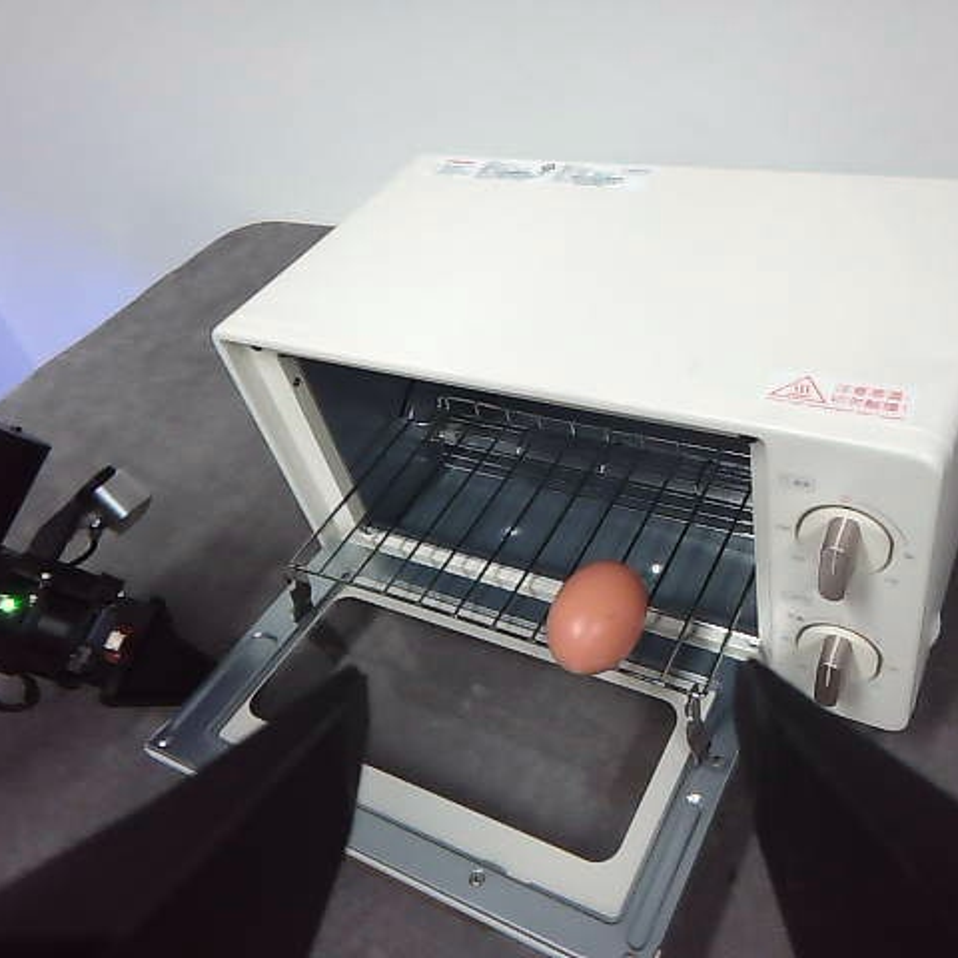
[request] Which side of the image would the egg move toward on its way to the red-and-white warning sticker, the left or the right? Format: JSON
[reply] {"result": "right"}
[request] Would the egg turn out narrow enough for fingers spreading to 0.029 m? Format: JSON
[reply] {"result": false}
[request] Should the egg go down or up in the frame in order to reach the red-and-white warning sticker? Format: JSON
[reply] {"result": "up"}
